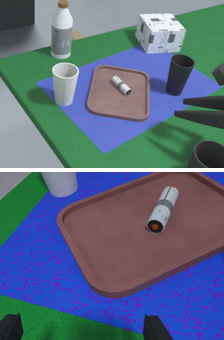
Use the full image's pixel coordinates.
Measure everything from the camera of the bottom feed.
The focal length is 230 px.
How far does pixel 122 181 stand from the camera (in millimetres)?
373

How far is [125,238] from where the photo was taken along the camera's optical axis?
0.913ft

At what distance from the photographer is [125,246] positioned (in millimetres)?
269

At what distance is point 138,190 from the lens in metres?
0.344

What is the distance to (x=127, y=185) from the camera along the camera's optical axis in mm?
343

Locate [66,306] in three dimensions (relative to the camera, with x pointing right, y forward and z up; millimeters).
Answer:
(-46, 225, -50)

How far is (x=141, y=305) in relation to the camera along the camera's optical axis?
0.218 metres

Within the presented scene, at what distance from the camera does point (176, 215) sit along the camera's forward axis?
29.7 centimetres

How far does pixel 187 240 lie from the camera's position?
0.871 feet

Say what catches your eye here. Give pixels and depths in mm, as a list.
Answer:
- tray (145, 252): 259 mm
- battery (162, 210): 274 mm
